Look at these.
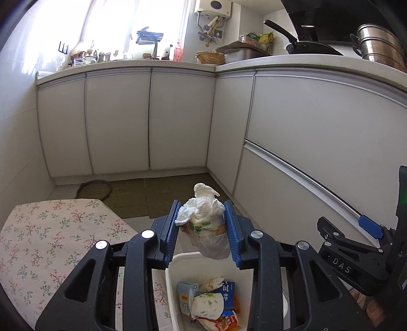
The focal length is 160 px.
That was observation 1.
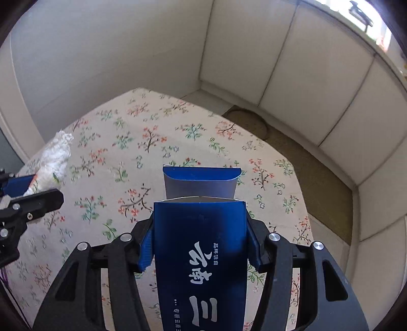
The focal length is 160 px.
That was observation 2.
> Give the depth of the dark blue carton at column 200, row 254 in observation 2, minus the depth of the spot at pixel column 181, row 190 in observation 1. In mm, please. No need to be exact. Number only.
-886
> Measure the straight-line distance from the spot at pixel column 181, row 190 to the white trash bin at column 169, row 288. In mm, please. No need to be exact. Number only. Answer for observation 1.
744
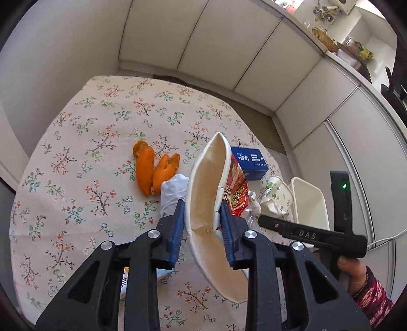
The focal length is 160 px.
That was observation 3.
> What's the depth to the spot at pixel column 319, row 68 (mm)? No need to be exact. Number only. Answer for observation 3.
676
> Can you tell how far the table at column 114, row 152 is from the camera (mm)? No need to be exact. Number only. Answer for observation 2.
237
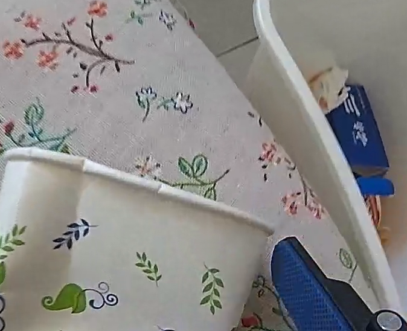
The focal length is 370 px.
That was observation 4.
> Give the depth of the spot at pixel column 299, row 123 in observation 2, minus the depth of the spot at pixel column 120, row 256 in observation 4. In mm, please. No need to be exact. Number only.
564
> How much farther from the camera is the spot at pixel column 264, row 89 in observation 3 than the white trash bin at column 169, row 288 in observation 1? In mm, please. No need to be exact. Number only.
714
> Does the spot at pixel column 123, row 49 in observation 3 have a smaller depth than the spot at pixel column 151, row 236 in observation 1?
no
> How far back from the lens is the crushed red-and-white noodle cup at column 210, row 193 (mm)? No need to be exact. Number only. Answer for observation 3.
121
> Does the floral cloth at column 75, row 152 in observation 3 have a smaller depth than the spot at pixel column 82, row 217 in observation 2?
no
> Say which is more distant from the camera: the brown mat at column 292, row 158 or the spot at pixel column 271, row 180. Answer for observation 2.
brown mat at column 292, row 158
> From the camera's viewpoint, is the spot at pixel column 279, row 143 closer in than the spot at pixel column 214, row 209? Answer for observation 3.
no
